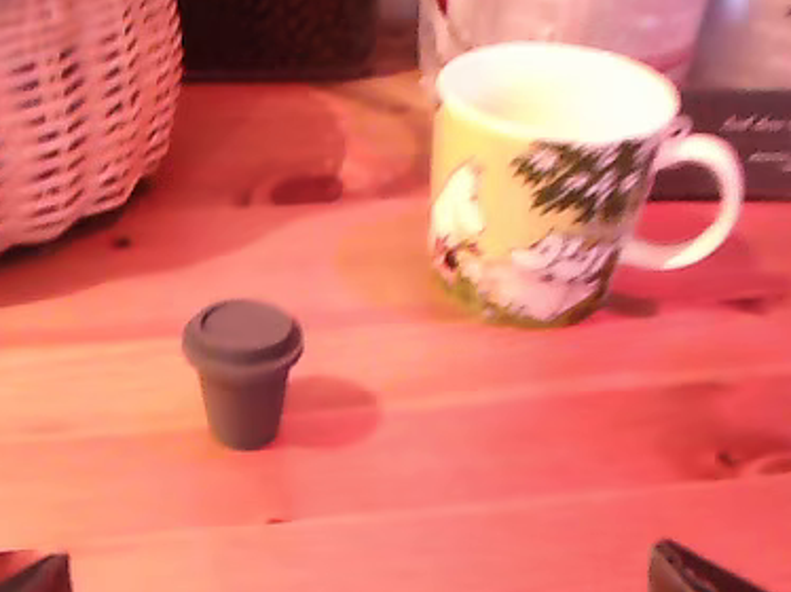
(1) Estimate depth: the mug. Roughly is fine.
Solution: 12 inches
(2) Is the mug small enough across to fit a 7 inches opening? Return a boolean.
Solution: True
